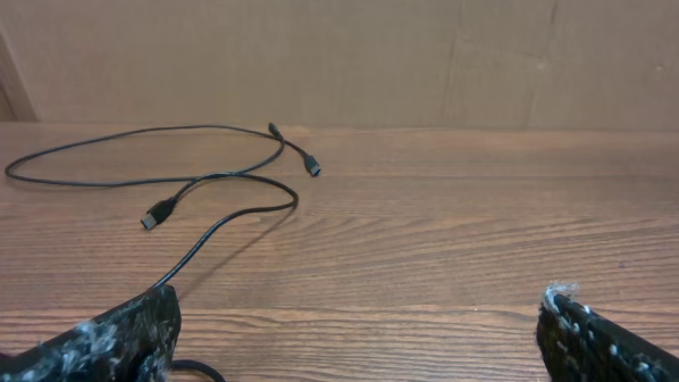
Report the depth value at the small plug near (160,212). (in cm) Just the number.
39
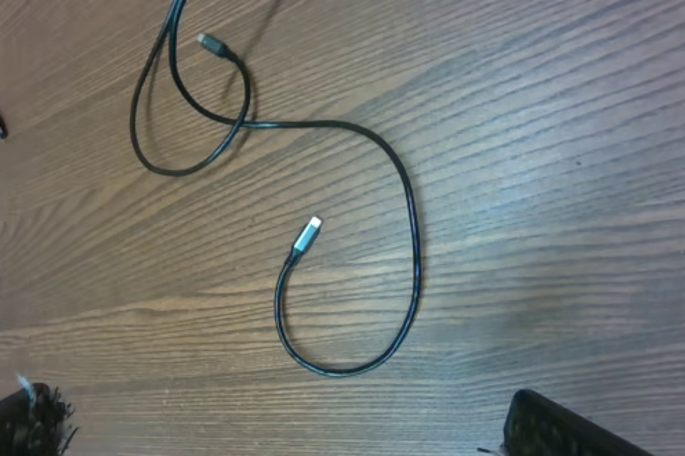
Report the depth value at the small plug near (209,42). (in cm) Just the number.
37
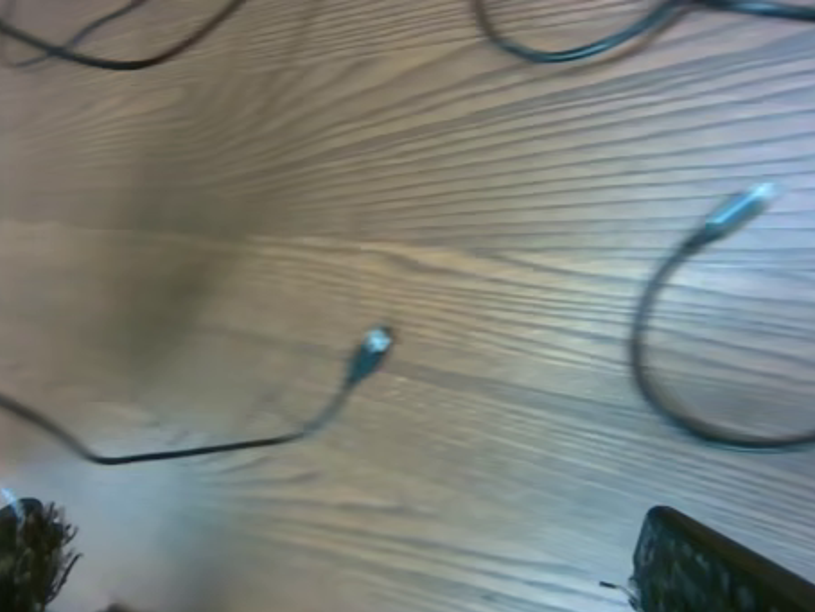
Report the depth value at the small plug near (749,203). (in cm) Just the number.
26
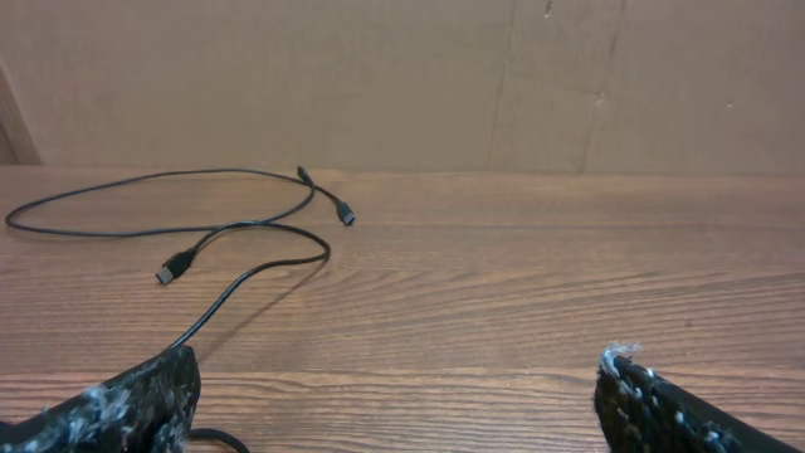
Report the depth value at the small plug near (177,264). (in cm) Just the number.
39
